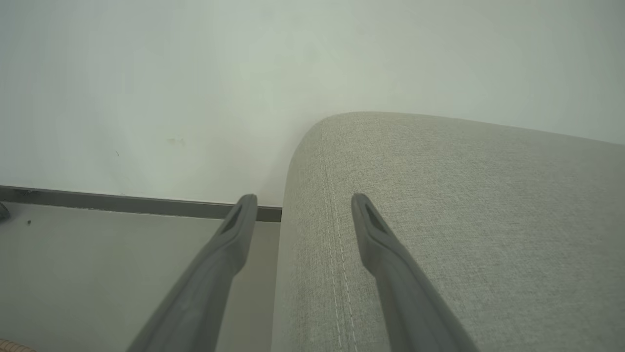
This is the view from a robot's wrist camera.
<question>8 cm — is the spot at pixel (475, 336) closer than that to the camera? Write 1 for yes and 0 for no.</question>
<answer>0</answer>
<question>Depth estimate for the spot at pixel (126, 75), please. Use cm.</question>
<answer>38.2 cm</answer>
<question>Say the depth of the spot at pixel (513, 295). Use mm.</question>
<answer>124 mm</answer>
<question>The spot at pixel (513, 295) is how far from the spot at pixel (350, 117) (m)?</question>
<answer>0.268 m</answer>
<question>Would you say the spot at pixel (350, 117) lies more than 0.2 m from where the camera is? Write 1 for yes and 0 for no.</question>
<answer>1</answer>
